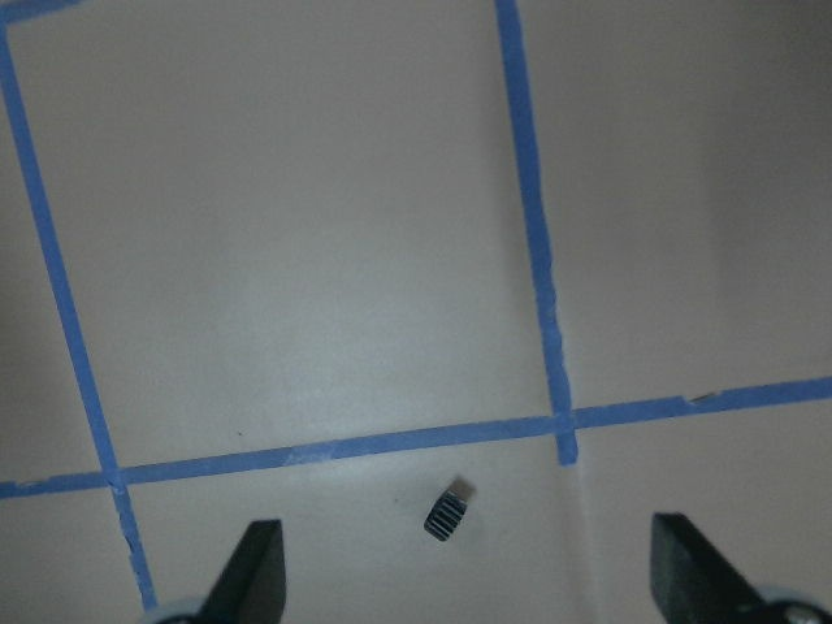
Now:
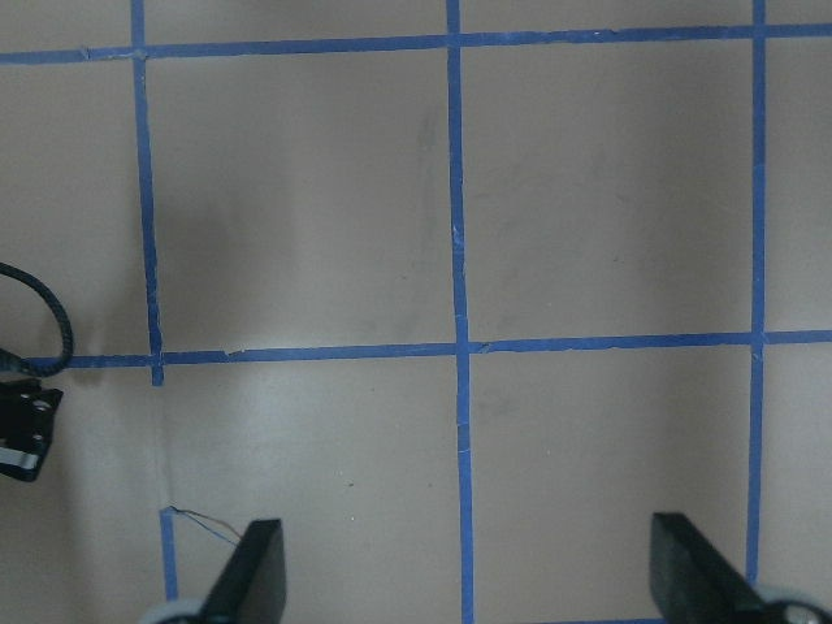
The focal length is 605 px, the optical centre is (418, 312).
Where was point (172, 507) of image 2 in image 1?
out of view
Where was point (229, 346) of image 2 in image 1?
[689, 386]
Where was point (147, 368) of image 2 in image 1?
[547, 436]
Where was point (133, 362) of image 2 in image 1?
[522, 428]
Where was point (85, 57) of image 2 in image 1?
out of view
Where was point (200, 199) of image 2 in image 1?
[621, 133]
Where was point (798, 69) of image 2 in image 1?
out of view
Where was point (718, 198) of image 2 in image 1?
out of view
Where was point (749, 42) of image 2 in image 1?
out of view
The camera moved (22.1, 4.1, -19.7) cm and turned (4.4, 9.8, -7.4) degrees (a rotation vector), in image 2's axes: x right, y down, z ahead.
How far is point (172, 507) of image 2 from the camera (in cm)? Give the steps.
Same point in image 1: out of view, so can't triangulate
Depth: about 49.8 cm
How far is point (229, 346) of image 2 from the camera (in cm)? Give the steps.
Same point in image 1: (689, 386)
Lens distortion: small
Corrected for the turn = (689, 386) rotated by (-4.4, -9.8, 7.4) degrees = (562, 455)
Disparity in x = 562 - 229 = 333 px
Pixels from centre = 562 - 418 = 144 px
Depth = (focal length * move right - pixels from centre * move ahead) / disparity = (605 * 22.1 - 144 * (-19.7)) / 333 = (13370.5 - (-2836.8)) / 333 = 16207.3 / 333 = 48.7 cm
